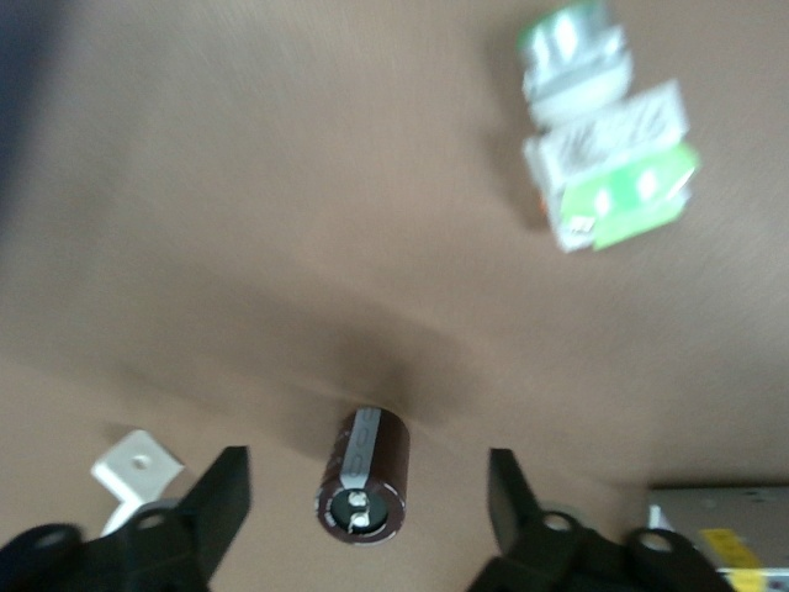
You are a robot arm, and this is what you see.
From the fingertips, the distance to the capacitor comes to 1.1 centimetres.
